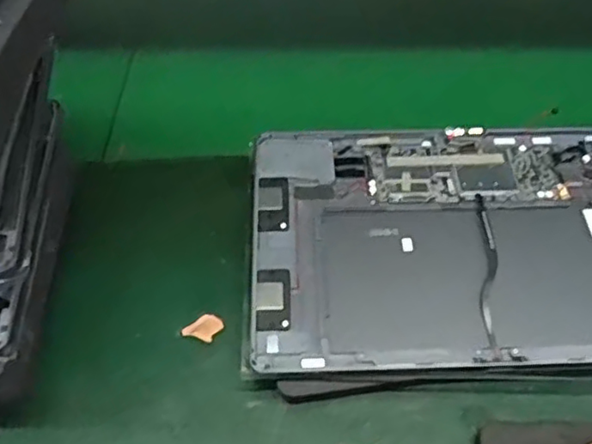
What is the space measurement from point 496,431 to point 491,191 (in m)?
0.148

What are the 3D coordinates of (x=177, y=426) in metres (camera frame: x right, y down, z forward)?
(-0.060, 0.104, 0.321)

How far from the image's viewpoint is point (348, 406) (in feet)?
1.053

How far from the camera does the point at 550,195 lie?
1.266ft

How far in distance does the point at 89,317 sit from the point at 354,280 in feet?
0.495

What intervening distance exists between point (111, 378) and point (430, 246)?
19.2 cm

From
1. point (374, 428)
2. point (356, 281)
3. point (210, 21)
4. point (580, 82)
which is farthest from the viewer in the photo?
point (210, 21)

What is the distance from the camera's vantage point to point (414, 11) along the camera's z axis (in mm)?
745

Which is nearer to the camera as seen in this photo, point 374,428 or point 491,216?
point 374,428

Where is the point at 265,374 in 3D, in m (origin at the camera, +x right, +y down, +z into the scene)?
(-0.015, 0.077, 0.317)

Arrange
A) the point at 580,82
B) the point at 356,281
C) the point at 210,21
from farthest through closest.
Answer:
the point at 210,21, the point at 580,82, the point at 356,281

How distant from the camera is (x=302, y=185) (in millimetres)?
391

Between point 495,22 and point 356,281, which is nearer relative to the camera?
point 356,281

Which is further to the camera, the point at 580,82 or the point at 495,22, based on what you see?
the point at 495,22

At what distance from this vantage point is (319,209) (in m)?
0.379

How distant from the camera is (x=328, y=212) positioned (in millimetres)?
378

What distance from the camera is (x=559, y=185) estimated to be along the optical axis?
0.389 metres

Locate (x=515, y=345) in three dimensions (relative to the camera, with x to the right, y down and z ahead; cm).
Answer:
(11.6, 6.5, 32.7)

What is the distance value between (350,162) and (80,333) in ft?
0.625

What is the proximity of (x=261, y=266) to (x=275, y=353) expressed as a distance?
2.06 inches

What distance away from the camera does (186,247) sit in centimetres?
38.4

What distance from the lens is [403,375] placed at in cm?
31.8

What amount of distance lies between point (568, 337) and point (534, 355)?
25 millimetres
